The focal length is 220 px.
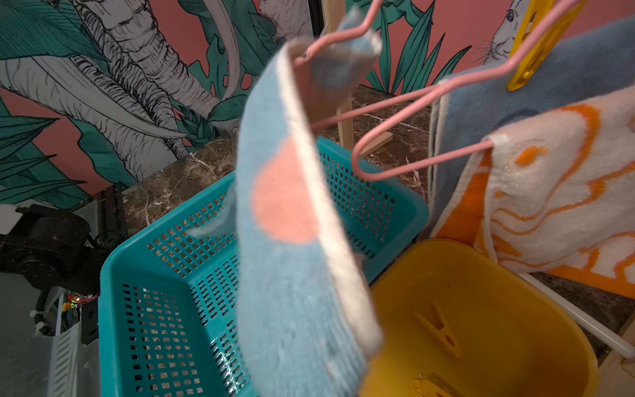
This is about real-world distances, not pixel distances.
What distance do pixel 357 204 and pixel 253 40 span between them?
0.567 meters

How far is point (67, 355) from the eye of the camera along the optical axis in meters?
0.332

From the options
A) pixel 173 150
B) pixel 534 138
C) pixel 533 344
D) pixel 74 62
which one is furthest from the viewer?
pixel 173 150

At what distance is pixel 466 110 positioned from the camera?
159mm

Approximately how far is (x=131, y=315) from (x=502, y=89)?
41.7cm

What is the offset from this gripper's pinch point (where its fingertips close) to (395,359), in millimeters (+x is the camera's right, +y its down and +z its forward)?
(91, 113, 156)

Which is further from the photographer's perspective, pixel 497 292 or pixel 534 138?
pixel 497 292

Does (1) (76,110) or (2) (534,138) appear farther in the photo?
(1) (76,110)

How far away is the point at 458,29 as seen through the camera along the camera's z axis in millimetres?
440

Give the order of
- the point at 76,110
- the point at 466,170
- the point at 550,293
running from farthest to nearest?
the point at 76,110
the point at 550,293
the point at 466,170

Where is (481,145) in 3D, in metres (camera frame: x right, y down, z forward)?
(0.093, -0.030, 0.124)

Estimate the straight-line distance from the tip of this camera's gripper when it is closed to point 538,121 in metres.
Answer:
0.148

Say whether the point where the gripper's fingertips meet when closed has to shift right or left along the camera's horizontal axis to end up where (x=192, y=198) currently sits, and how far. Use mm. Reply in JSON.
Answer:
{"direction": "left", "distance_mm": 184}

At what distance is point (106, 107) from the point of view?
51.5 centimetres

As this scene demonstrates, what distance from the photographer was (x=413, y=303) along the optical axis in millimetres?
283

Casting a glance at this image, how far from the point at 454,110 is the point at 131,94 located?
26.63 inches

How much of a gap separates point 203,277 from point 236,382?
0.526 ft

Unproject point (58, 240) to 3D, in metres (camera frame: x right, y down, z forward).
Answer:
(-0.357, 0.046, 0.308)

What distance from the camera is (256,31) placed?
0.618 m

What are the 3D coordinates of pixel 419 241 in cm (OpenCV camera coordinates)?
(12.9, 4.2, 27.3)

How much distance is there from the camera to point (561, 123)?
0.112 metres

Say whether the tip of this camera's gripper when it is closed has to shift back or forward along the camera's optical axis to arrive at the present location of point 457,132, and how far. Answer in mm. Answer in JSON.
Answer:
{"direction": "forward", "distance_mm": 74}

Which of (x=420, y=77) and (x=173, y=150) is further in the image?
(x=173, y=150)

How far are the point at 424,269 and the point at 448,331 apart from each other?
0.070 meters

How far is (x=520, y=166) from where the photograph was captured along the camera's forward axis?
0.403 feet

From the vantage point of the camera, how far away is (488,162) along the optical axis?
143 mm

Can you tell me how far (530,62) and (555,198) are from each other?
87mm
